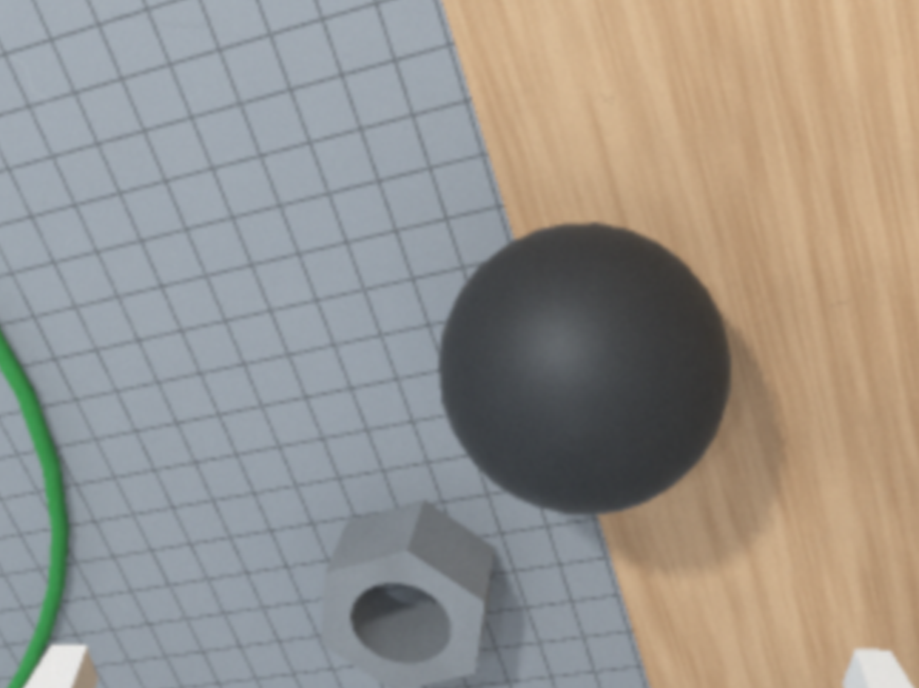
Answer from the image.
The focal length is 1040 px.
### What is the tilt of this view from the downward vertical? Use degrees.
29°

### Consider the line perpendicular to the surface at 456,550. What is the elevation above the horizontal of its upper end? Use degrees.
0°

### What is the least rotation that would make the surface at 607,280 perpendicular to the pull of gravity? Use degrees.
63°

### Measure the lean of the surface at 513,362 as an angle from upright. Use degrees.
53°

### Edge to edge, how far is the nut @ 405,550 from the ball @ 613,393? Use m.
0.040 m

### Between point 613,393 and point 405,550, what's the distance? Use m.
0.086 m

